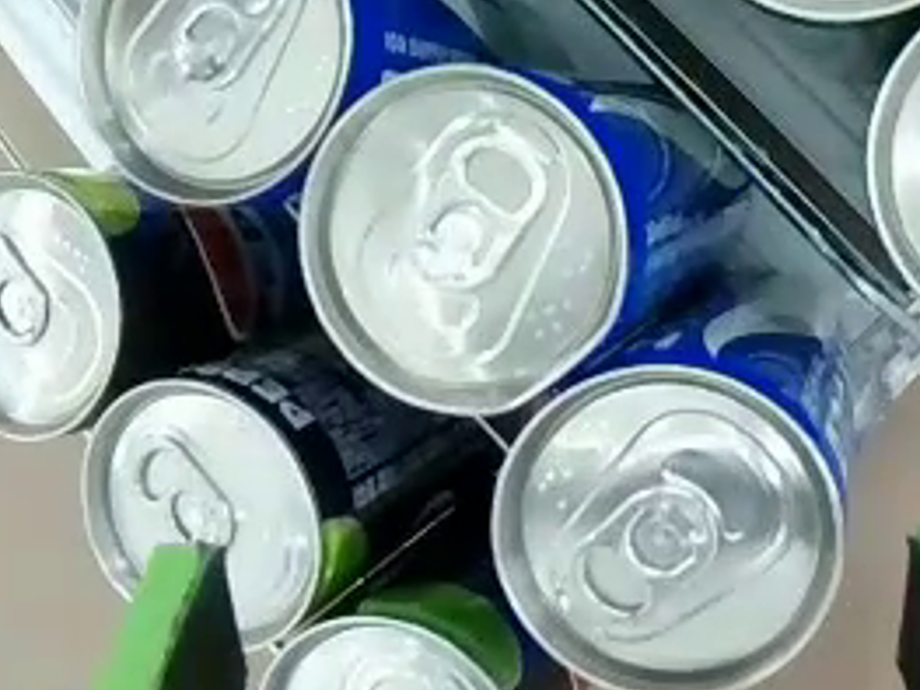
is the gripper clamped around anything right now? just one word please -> no
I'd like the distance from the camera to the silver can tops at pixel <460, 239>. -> 0.184 m
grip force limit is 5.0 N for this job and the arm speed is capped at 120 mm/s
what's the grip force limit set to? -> 5.0 N
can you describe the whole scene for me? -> several drinks cans are packed close together and seen mostly from above, with their silver lids and pull tabs showing. some have blue sides and others are dark with green patches. a green and black gripper finger pokes in at the lower left, and there's a clear-looking divider with a dark edge at the upper right.
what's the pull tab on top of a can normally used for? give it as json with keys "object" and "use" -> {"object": "pull tab", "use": "opening the can"}
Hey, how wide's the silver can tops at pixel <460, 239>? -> 0.051 m
